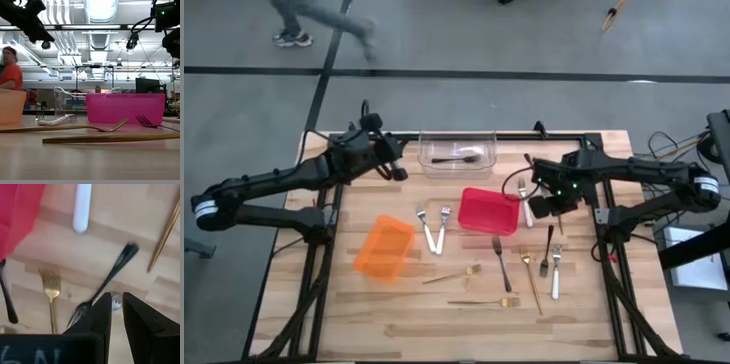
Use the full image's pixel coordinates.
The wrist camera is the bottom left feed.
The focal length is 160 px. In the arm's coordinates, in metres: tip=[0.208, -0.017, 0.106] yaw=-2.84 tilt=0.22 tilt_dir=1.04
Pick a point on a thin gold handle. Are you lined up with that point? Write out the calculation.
Thin gold handle: pixel (171, 224)
Spot straight below the gripper: (127, 243)
Error right in the image: about 0.050 m
Error up in the image: about 0.025 m
Image right, in the arm's axes = (cos(yaw), sin(yaw)) = (cos(-2.84), sin(-2.84)) = (-0.955, -0.297)
Image up, in the arm's axes = (-sin(yaw), cos(yaw)) = (0.297, -0.955)
Move = error right * image right + error up * image up = 0.050 * (-0.955, -0.297) + 0.025 * (0.297, -0.955) = (-0.040, -0.039) m
New position = tip + move = (0.208, -0.017) + (-0.040, -0.039) = (0.168, -0.056) m
Distance to move = sqrt((-0.040)^2 + (-0.039)^2) = 0.056 m
Lined up (within 0.02 m)? 0.056 >= 0.02, so no
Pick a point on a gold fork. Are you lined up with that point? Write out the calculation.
Gold fork: pixel (51, 292)
Spot straight below the gripper: (127, 243)
Error right in the image: about -0.116 m
Error up in the image: about -0.083 m
Image right, in the arm's axes = (cos(yaw), sin(yaw)) = (cos(-2.84), sin(-2.84)) = (-0.955, -0.297)
Image up, in the arm's axes = (-sin(yaw), cos(yaw)) = (0.297, -0.955)
Move = error right * image right + error up * image up = -0.116 * (-0.955, -0.297) + (-0.083) * (0.297, -0.955) = (0.086, 0.114) m
New position = tip + move = (0.208, -0.017) + (0.086, 0.114) = (0.294, 0.097) m
Distance to move = sqrt(0.086^2 + 0.114^2) = 0.143 m
Lined up (within 0.02 m)? 0.143 >= 0.02, so no
